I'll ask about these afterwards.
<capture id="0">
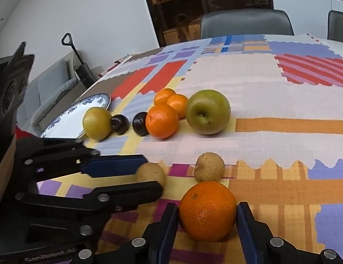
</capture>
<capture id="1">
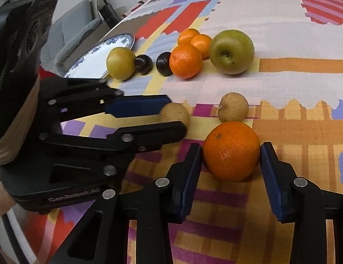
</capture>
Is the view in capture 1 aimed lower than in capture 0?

yes

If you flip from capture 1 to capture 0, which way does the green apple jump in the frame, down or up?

down

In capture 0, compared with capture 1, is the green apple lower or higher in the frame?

lower

